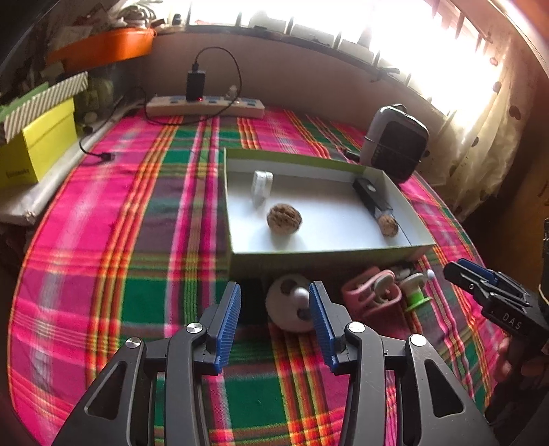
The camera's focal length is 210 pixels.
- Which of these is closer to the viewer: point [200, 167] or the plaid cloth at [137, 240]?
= plaid cloth at [137, 240]
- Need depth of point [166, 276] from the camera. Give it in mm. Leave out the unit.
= 147
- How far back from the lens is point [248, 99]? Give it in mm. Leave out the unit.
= 417
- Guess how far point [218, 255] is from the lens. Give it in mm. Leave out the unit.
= 171
